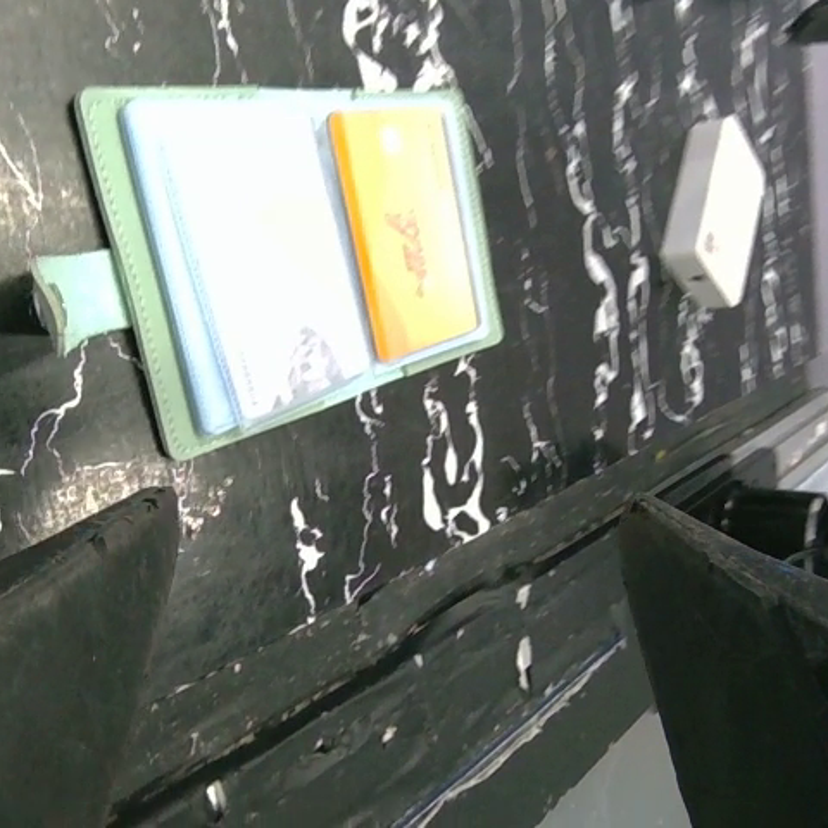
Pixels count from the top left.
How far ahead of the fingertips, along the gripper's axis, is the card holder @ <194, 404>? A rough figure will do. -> Close to 62 mm.
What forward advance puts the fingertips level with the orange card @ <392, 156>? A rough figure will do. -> Around 162 mm to go.
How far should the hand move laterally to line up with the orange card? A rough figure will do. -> Estimate: 3 mm left.
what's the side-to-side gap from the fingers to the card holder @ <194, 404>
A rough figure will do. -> Should be 60 mm left.
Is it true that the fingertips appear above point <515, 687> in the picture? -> Yes.
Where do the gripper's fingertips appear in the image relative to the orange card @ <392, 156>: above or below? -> In the image, the gripper's fingertips are below the orange card @ <392, 156>.
